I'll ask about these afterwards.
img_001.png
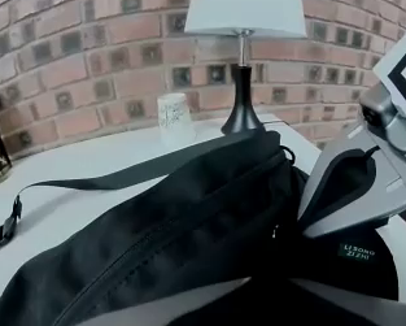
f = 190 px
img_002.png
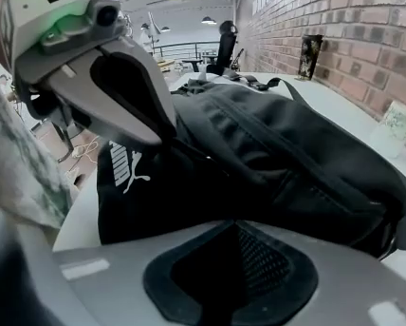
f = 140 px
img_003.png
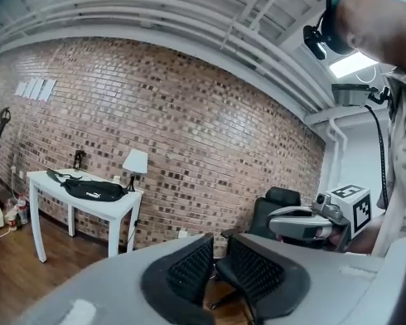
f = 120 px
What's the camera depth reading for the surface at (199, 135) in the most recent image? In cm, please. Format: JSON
{"value_cm": 131.8}
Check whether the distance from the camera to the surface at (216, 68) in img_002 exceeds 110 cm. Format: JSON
{"value": false}
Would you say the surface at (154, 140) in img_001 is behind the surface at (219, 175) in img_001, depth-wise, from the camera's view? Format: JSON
{"value": true}
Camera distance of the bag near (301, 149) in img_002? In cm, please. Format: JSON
{"value_cm": 8.3}
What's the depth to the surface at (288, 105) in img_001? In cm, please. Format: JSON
{"value_cm": 52.2}
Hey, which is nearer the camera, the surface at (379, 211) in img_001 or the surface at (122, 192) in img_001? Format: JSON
{"value": "surface at (379, 211) in img_001"}
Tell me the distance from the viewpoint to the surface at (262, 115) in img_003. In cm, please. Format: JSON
{"value_cm": 149.4}
